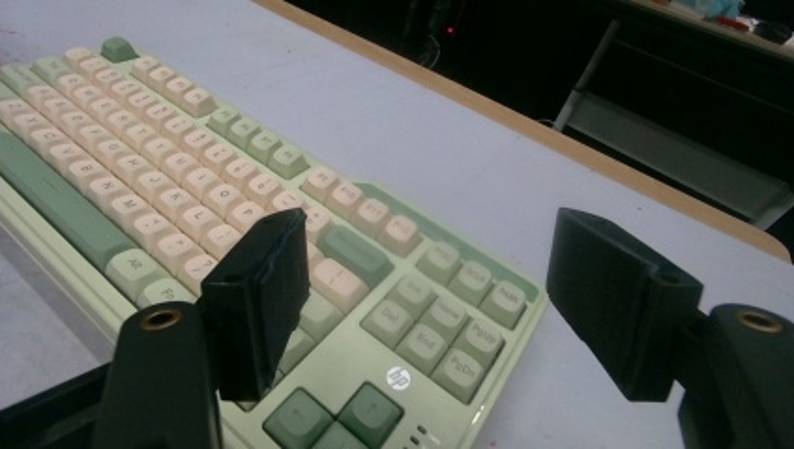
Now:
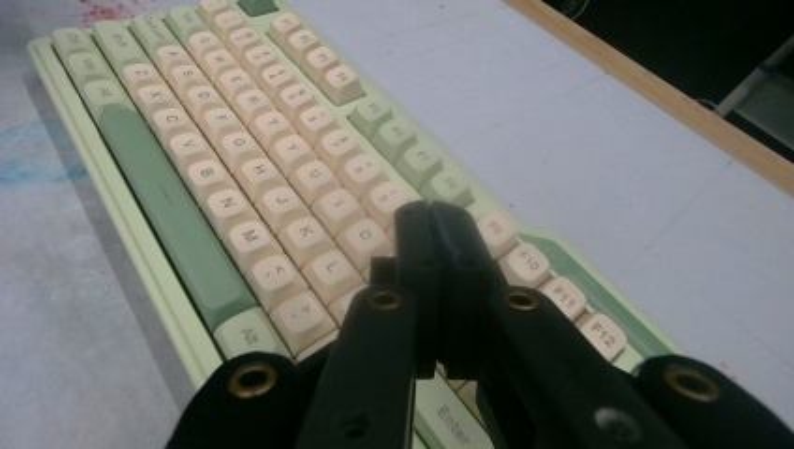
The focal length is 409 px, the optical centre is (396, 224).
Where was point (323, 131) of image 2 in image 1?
[184, 133]
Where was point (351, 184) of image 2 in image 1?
[211, 164]
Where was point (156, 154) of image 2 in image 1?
[37, 160]
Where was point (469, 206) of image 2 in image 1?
[305, 171]
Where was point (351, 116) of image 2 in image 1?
[208, 123]
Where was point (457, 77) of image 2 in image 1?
[304, 99]
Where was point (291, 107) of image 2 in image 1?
[156, 120]
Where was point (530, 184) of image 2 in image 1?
[367, 164]
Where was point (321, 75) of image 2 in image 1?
[180, 97]
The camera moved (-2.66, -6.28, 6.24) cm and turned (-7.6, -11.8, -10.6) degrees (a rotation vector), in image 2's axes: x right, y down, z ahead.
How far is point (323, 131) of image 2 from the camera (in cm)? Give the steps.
Match in image 1: (184, 133)
Lens distortion: small
Corrected for the turn = (184, 133) rotated by (7.6, 11.8, 10.6) degrees = (299, 54)
Disparity in y = 54 - 131 = -77 px
Pixels from centre = 54 - 224 = -170 px
Depth = (focal length * move down - pixels from centre * move ahead) / disparity = (409 * (-6.28) - (-170) * 6.24) / (-77) = (-2568.52 - (-1060.8)) / (-77) = -1507.72 / (-77) = 19.6 cm
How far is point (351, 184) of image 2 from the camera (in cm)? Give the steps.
Match in image 1: (211, 164)
Lens distortion: small
Corrected for the turn = (211, 164) rotated by (7.6, 11.8, 10.6) degrees = (319, 88)
Disparity in y = 88 - 184 = -96 px
Pixels from centre = 88 - 224 = -136 px
Depth = (focal length * move down - pixels from centre * move ahead) / disparity = (409 * (-6.28) - (-136) * 6.24) / (-96) = (-2568.52 - (-848.64)) / (-96) = -1719.88 / (-96) = 17.9 cm
